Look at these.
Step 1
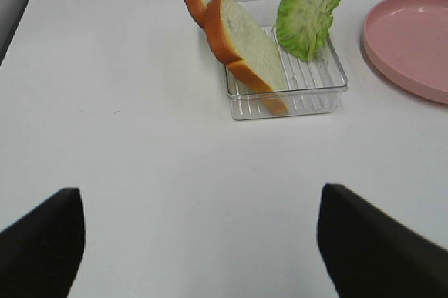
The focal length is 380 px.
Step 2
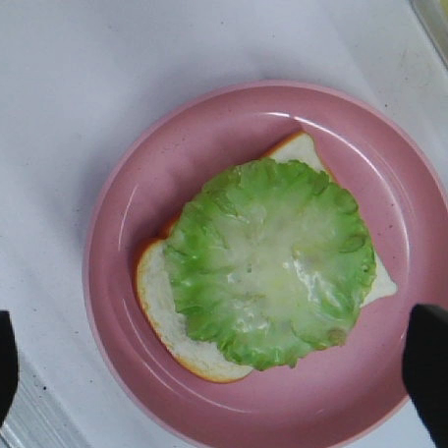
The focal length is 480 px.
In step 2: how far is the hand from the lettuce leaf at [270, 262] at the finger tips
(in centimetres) 14.9
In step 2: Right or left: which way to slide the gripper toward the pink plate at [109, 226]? left
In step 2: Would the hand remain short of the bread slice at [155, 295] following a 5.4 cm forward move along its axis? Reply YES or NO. YES
